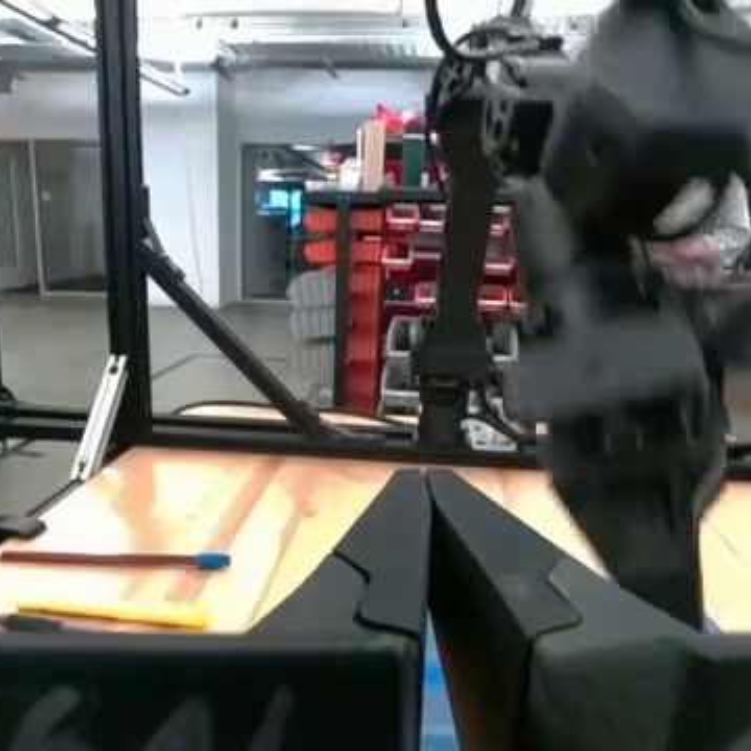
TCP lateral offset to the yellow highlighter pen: left by 131 mm
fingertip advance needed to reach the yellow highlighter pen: 273 mm
